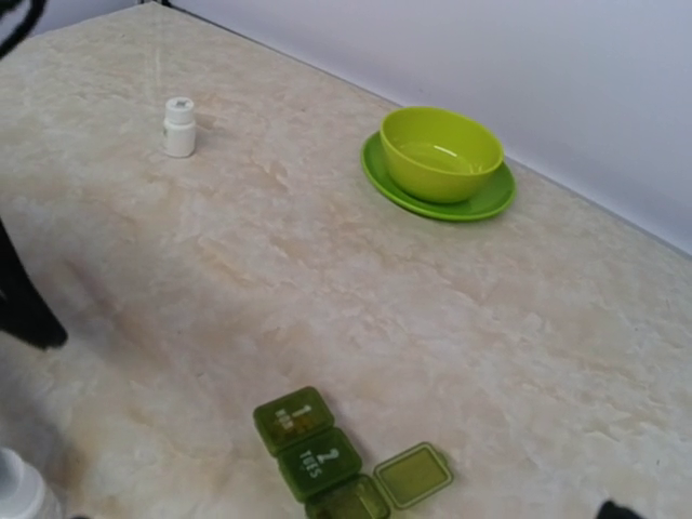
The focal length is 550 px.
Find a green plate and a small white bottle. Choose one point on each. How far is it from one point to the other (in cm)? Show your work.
Green plate: pixel (493, 199), depth ≈ 50.1 cm
Small white bottle: pixel (178, 123), depth ≈ 47.3 cm
Gap across the image ≈ 29.3 cm
Depth gap = 50.1 - 47.3 = 2.8 cm
Total distance = √(gap across the image² + depth gap²) = √(29.3² + 2.8²) = 29.4 cm
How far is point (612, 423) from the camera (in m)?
0.353
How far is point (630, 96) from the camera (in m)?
0.503
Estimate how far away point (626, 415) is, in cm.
35.9
